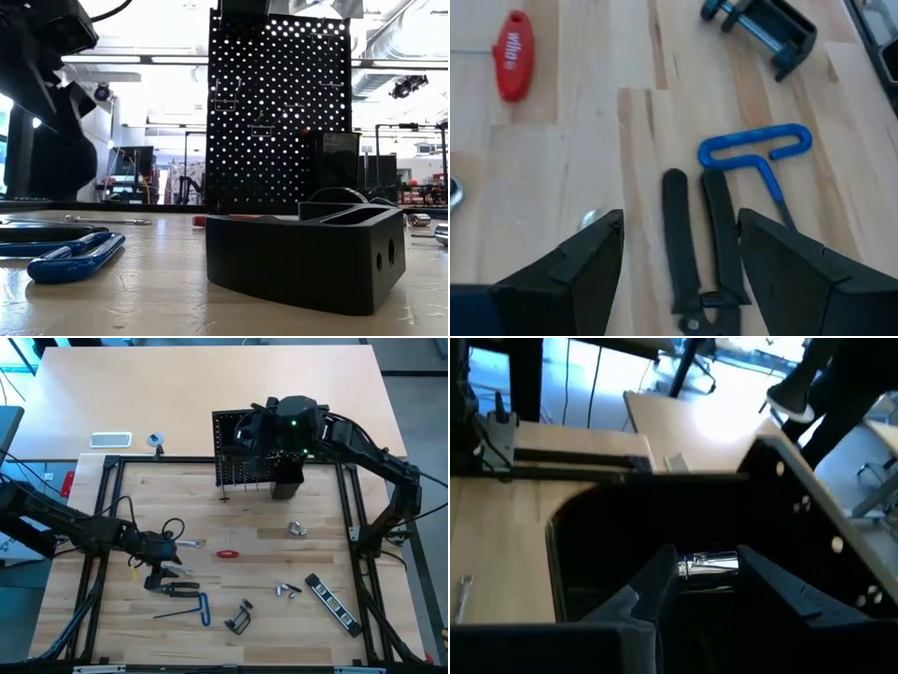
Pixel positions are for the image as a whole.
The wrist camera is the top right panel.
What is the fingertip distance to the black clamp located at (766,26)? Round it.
I'd put it at 24 cm.
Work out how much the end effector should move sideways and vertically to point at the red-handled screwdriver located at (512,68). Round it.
Adjust 11 cm left and 5 cm up.
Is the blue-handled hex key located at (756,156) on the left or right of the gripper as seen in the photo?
Right.
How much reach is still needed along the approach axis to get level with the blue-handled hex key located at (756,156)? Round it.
13 cm or so.
